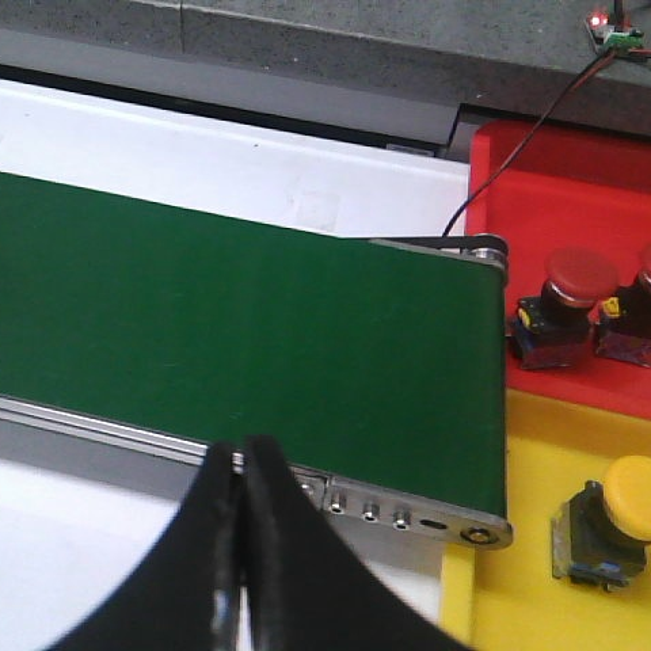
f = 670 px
Q: Which half of the photo would a careless crop have to discard to lose the part of the yellow tray located at (503, 602), left or right?
A: Right
Q: Which side edge of the image, right or left, would the yellow tray located at (503, 602) reach if pushed sideways along the longest route out?
A: Left
Q: Which sideways error, right or left from the camera's view, does the gripper have when the red button located at (582, 274) is the reference?
A: Left
